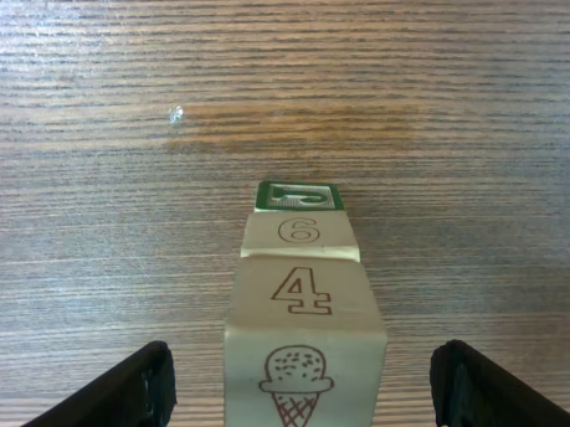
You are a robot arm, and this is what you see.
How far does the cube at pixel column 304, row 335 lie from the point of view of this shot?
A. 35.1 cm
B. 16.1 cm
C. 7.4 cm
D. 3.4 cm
C
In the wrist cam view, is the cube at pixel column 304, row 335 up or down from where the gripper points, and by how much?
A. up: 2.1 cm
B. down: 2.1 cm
A
